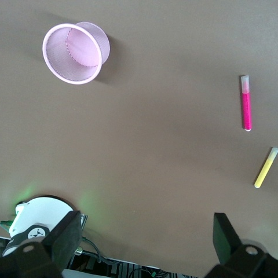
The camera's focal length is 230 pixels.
Prompt: For alignment with the pink cup @ (74,53), how should the TCP move across and up or down in its own frame? Answer in a sentence.
Response: You point straight at the pink cup @ (74,53) after moving 15.8 cm to the left and 20.8 cm up.

Prompt: In the direction the gripper is pointing, how far off is the pink cup @ (74,53)? Answer in a sentence.
Response: Along the tool axis, the pink cup @ (74,53) sits beyond the tool tip by 28.5 cm.

Prompt: In the tool frame, what's the up-or-down component of the offset to the pink marker @ (245,103) from the tool axis? Answer in a sentence.
Response: The end-effector-frame vertical offset from the gripper line to the pink marker @ (245,103) comes out to 11.6 cm up.

Prompt: Is the pink marker @ (245,103) left or right of the robot hand? Answer in a sentence.
Response: From the hand's current position, the pink marker @ (245,103) is to the right.

